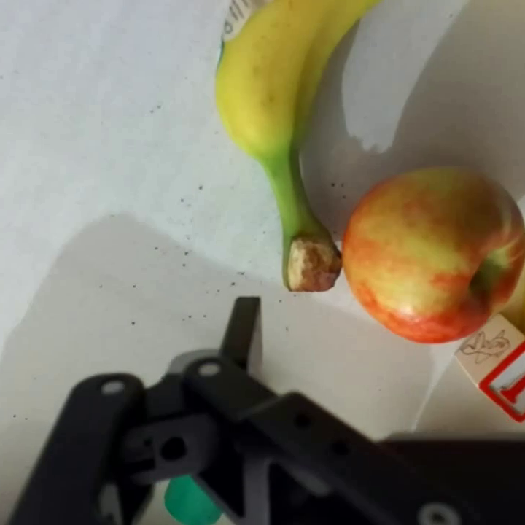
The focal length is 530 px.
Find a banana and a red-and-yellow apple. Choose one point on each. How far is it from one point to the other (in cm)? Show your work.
Banana: at (284, 33), depth ~ 18.3 cm
Red-and-yellow apple: at (433, 249), depth ~ 17.6 cm
Difference in the image plane ~ 8.9 cm
Depth difference = 18.3 - 17.6 = 0.7 cm
Distance = sqrt(difference in the image plane**2 + depth difference**2) = sqrt(8.9**2 + 0.7**2) = 8.9 cm
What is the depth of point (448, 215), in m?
0.18
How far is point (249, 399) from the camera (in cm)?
10.3
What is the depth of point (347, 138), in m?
0.23
